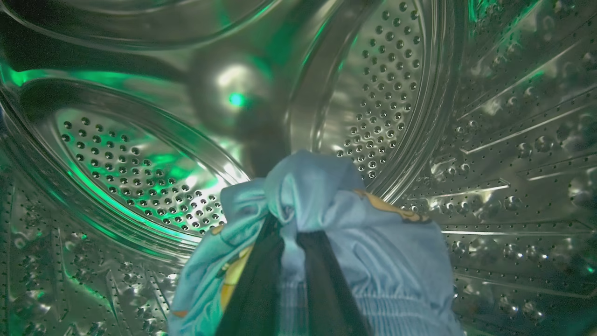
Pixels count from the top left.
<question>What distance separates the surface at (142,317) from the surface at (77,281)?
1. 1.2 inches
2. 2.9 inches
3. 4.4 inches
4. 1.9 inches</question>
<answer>2</answer>
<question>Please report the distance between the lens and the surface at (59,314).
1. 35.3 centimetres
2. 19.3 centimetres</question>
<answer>2</answer>
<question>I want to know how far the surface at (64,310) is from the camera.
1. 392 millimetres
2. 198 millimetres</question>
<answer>2</answer>
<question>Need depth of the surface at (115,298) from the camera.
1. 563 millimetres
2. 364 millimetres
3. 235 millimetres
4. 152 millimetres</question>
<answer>3</answer>
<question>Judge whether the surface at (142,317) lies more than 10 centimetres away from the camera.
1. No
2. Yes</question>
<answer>2</answer>
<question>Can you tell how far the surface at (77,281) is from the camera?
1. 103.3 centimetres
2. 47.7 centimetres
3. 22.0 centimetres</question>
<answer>3</answer>
